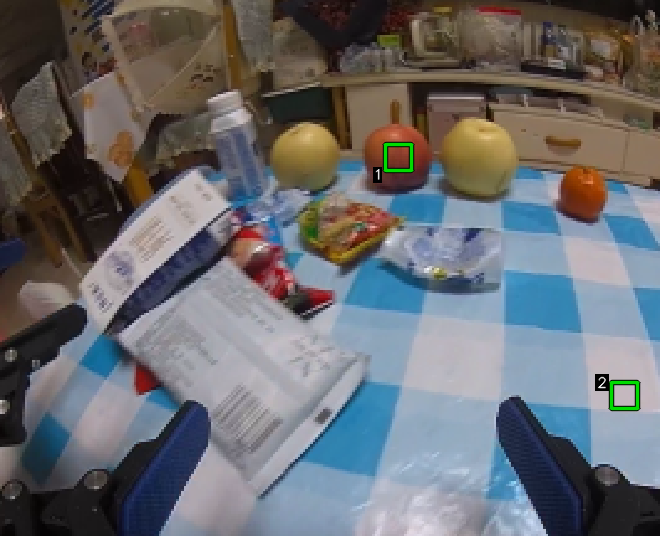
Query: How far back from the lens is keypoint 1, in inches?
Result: About 13.6 inches.
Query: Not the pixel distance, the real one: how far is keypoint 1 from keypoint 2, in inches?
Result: 11.5 inches or so.
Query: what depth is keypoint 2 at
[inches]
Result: Close to 5.6 inches.
